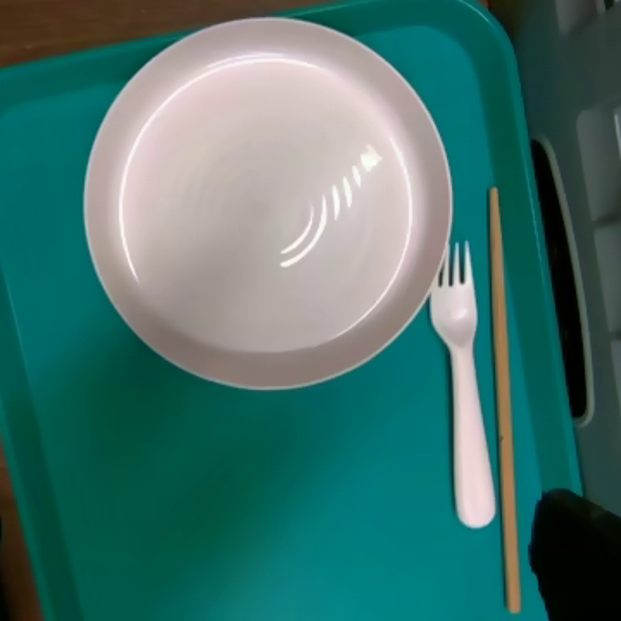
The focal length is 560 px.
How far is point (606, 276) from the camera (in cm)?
25.6
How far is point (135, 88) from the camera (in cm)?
27.8
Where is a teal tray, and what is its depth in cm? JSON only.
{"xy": [61, 502], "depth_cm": 31.2}
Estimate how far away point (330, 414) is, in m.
0.311
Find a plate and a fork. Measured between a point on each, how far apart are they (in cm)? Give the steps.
Plate: at (269, 199), depth ≈ 29.7 cm
Fork: at (468, 397), depth ≈ 30.2 cm
Offset in the image plane ≈ 15.0 cm
Depth offset = 30.2 - 29.7 = 0.5 cm
Distance = √(offset in the image plane² + depth offset²) = √(15.0² + 0.5²) = 15.0 cm
